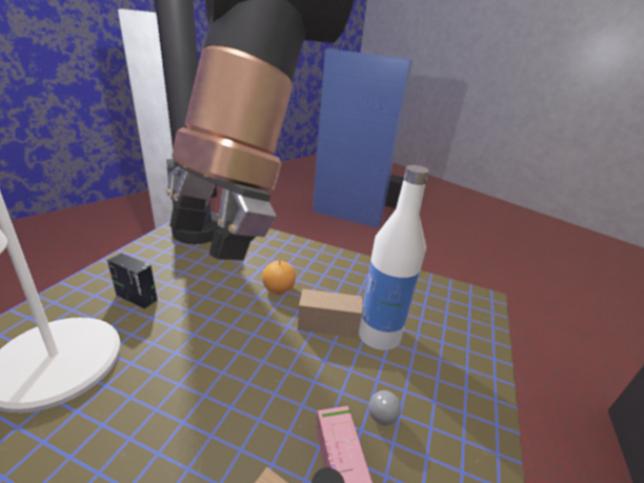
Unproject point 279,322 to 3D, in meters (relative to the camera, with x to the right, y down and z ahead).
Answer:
(-0.075, 0.143, 0.629)

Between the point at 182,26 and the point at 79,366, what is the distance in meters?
0.59

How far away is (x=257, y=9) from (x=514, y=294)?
2.29 metres

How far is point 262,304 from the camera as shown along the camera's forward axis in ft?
2.19

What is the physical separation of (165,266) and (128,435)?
365mm

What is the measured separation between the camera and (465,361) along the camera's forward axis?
58.8 centimetres

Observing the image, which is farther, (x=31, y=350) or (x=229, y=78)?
(x=31, y=350)

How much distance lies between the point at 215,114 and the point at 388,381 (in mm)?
454

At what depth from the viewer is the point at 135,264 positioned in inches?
23.99

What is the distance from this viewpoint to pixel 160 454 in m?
0.42

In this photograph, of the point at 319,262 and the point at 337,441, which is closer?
the point at 337,441

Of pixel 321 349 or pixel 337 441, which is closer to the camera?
pixel 337 441

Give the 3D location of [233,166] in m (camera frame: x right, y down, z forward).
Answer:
(-0.061, -0.052, 0.248)

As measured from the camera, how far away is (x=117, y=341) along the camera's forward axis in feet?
1.78

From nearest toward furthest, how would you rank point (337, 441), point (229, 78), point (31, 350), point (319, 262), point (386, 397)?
point (229, 78) < point (337, 441) < point (386, 397) < point (31, 350) < point (319, 262)

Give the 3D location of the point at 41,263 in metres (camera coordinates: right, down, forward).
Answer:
(-1.556, 0.124, 1.998)

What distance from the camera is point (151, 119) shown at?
1.52 meters

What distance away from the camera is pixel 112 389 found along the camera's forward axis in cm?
49.0

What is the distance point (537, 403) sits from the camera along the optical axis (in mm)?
1475

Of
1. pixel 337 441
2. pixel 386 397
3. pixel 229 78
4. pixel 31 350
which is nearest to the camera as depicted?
pixel 229 78

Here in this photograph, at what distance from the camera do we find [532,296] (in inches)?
84.00

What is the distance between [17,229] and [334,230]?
2037 mm

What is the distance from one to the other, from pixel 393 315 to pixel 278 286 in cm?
22.2
